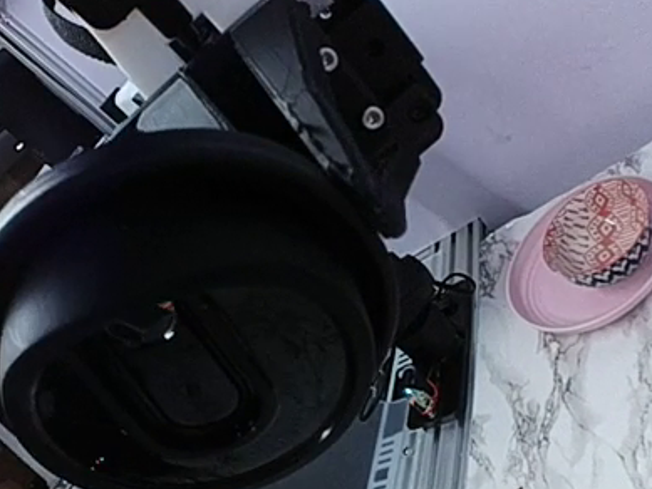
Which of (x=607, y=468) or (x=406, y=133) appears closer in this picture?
(x=406, y=133)

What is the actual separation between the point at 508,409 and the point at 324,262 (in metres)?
0.479

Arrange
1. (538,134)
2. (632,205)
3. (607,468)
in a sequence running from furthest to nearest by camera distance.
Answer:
(538,134), (632,205), (607,468)

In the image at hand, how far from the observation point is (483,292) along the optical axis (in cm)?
67.4

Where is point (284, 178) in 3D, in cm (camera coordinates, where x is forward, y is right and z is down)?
(9.5, -0.7, -1.1)

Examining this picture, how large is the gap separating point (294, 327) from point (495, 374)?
20.13 inches

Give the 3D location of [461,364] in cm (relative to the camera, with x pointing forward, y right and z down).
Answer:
(60.5, 14.8, 12.7)

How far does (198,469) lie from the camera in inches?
4.58

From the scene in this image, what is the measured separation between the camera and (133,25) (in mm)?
158

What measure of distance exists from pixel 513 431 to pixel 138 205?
1.591ft

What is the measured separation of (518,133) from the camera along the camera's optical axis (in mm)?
701

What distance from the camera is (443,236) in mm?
840

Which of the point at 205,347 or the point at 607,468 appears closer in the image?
the point at 205,347

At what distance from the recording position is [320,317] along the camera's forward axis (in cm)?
9.9

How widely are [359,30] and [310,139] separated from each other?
77 mm

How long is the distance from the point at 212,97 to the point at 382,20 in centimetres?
6.1

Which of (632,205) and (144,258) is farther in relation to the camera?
(632,205)

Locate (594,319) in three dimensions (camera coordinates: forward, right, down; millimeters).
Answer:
(486, 245, 66)

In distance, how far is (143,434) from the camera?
10.6 centimetres

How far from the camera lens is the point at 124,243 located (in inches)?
3.30

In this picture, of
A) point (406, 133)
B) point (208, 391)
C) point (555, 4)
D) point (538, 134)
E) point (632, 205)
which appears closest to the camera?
point (208, 391)

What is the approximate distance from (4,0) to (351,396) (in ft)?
2.801

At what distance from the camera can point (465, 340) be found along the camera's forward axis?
631 millimetres
